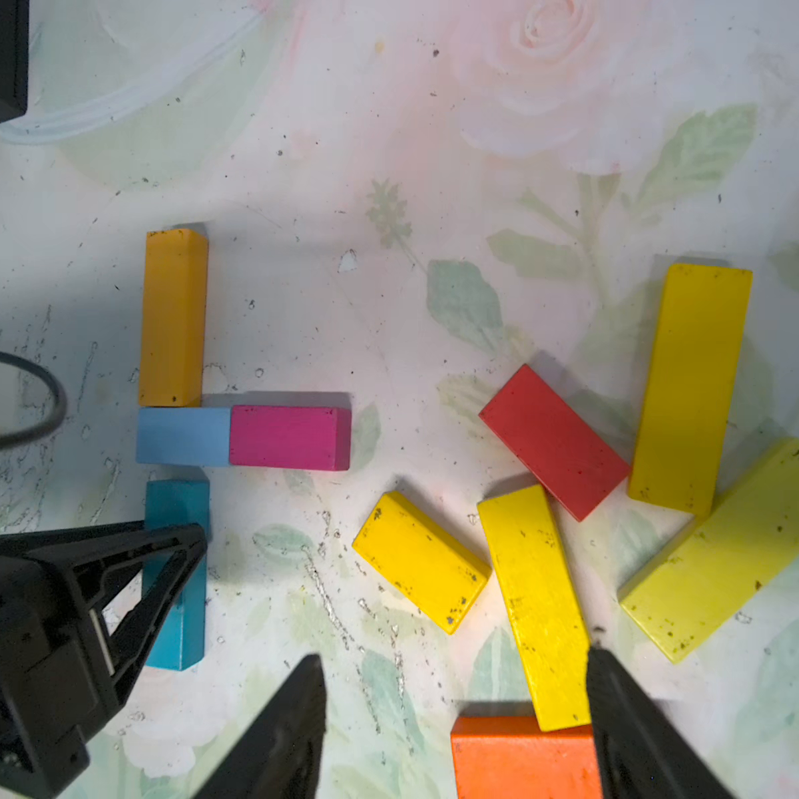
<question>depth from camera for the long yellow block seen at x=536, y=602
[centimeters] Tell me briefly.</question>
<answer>The depth is 18.7 centimetres.</answer>
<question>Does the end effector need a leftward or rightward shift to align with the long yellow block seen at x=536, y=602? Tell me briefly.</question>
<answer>Hmm, right.</answer>
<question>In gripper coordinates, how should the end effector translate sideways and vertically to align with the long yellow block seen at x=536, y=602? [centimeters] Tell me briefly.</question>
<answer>Move 3.9 centimetres to the right and 6.3 centimetres down.</answer>
